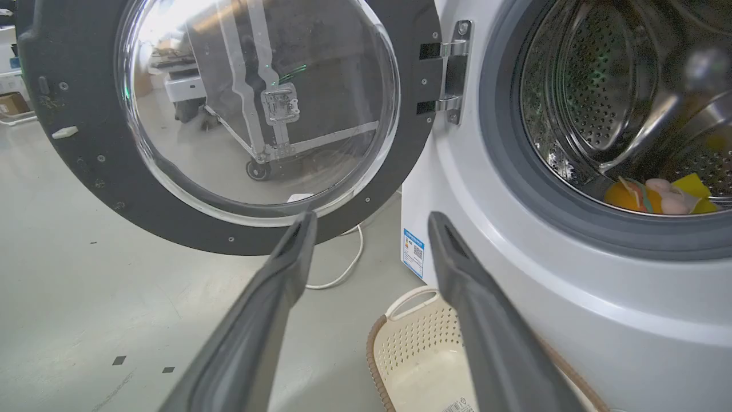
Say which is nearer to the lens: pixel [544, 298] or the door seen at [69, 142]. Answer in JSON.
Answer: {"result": "door seen at [69, 142]"}
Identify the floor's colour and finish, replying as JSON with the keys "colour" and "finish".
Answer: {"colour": "pale grey-green", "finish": "smooth"}
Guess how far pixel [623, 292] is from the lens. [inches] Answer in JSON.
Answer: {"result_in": 12}
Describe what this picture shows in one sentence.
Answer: A two-fingered gripper points toward an open white front-loading washing machine with a few colourful items in its drum, and a cream basket with a brown rim sits on the floor below.
